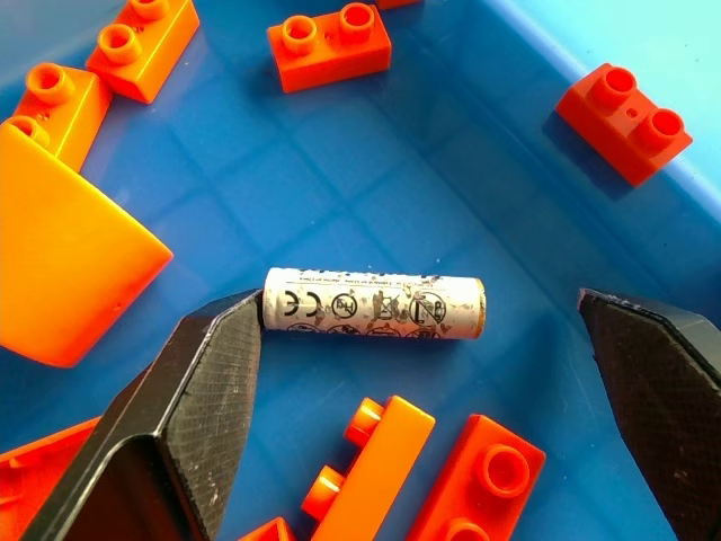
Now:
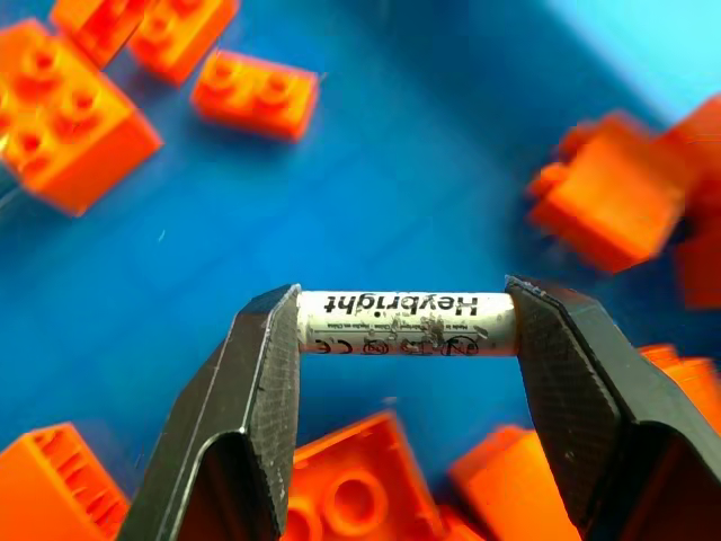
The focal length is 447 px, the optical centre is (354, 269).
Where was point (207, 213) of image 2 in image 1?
out of view
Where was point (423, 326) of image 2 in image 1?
moved
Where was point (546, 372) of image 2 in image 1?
on the gripper
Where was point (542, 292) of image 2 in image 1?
on the gripper
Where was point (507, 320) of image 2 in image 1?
moved
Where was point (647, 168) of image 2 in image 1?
out of view
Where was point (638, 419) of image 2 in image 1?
on the gripper
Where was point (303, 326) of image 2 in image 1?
moved
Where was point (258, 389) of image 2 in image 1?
on the gripper
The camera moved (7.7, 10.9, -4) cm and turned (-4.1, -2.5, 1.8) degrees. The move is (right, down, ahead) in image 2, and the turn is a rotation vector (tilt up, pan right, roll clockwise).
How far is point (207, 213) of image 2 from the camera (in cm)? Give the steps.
Match in image 1: out of view, so can't triangulate
Depth by eye: about 12.7 cm
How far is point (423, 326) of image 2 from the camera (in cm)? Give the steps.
Match in image 1: it moved, so can't triangulate
Depth by eye: about 9.5 cm
